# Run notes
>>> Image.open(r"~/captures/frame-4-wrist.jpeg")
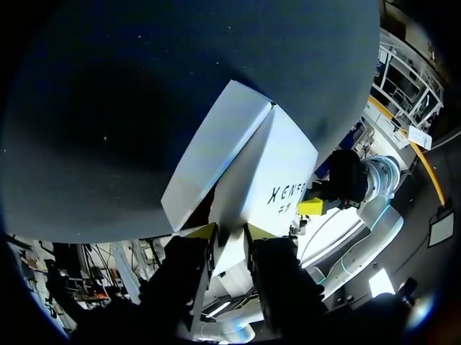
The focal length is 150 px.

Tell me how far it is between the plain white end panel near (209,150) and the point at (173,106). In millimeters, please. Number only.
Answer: 40
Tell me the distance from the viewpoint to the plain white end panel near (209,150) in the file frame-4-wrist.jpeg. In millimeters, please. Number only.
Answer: 107
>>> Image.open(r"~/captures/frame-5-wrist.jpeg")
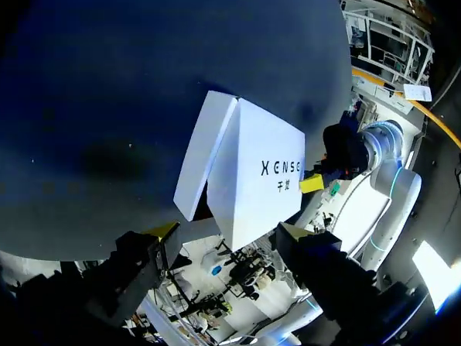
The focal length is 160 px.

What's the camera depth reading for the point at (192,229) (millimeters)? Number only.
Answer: 265
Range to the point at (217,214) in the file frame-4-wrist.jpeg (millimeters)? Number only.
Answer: 117
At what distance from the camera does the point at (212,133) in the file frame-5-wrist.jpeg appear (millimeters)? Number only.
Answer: 141
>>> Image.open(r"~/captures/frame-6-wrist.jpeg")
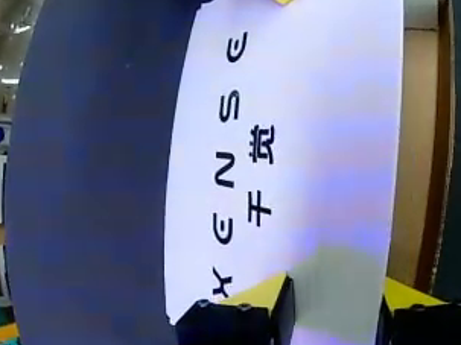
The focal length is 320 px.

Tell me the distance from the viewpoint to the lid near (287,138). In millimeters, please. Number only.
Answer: 111
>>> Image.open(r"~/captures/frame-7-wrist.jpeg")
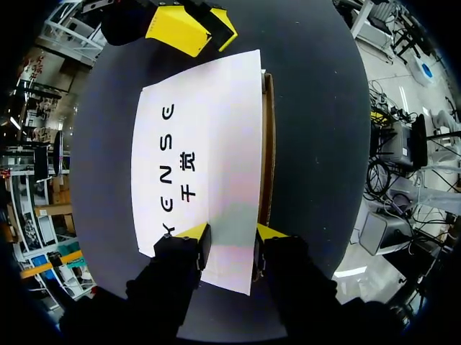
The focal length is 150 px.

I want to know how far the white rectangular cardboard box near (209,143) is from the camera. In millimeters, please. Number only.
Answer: 99
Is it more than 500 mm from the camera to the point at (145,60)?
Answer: no
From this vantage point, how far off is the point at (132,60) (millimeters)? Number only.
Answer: 193
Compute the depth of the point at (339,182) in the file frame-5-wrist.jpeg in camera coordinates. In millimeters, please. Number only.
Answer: 3679
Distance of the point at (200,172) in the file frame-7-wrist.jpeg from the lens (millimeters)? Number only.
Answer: 102
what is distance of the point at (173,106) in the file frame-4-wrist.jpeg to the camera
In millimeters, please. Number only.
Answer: 88
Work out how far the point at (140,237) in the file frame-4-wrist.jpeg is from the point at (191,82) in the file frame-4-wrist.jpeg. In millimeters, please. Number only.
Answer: 222
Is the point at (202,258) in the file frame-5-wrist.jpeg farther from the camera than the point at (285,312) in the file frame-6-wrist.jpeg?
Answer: yes
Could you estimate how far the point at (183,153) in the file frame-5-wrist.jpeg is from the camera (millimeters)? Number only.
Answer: 172
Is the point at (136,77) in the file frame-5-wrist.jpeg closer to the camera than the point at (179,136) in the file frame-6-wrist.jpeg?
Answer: yes
